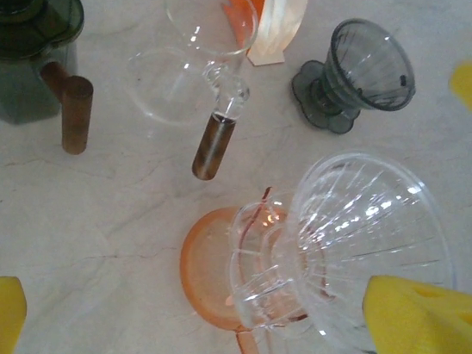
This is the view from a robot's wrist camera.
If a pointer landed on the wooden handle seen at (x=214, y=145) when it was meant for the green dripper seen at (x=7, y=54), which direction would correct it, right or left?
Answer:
left
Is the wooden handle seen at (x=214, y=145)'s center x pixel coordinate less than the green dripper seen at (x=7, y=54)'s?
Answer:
no
